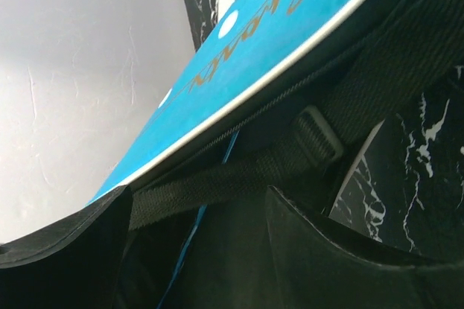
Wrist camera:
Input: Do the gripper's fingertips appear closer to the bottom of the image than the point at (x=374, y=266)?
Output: no
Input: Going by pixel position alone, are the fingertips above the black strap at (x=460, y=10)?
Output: no
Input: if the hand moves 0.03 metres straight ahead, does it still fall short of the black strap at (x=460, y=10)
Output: no
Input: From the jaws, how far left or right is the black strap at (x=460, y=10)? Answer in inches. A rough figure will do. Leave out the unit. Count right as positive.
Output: 3
